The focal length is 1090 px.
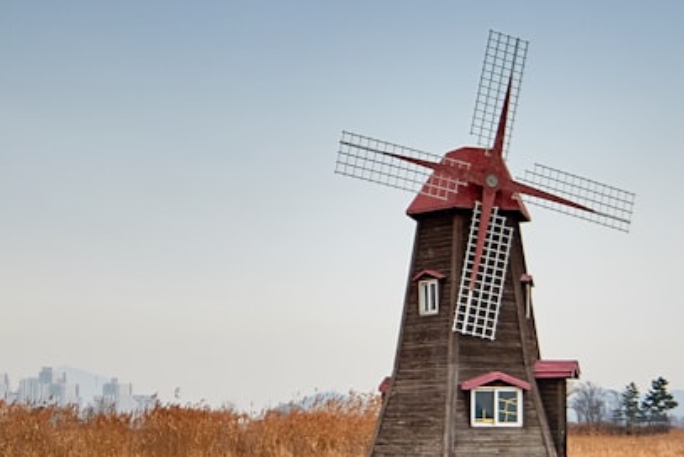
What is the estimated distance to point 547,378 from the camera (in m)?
23.5

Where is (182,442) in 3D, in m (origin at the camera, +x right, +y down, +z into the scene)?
(-2.46, 3.34, 16.92)

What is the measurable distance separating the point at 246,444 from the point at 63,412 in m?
8.32

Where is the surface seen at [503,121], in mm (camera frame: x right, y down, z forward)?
(3490, -2268, 23518)

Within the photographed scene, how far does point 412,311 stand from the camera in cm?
2335

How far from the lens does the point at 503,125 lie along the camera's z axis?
77.1 feet

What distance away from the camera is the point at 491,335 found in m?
22.3

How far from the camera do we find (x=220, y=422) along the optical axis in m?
21.0

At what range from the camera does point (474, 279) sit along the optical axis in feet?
72.8

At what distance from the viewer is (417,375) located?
2262 centimetres

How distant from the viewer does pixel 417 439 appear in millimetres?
22056

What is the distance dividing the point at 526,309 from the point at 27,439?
1187cm

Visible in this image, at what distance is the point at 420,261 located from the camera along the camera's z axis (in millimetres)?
23433

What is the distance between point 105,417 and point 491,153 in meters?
10.5

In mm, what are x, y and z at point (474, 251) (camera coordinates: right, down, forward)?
(2733, 480, 22215)
